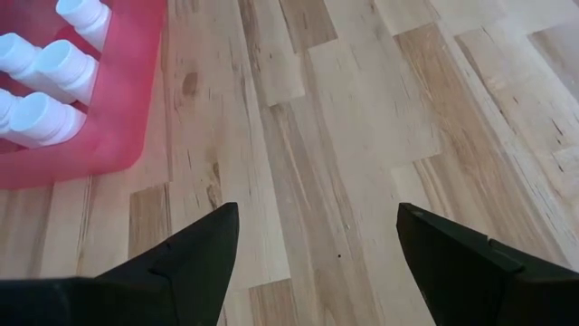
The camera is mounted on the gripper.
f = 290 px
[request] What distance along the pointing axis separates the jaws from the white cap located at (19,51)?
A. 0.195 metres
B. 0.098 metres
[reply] A. 0.195 metres
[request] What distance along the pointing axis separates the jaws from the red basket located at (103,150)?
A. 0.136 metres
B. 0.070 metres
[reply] A. 0.136 metres
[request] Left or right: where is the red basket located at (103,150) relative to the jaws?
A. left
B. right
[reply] A. left
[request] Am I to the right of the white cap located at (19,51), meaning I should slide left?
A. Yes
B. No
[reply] A. Yes
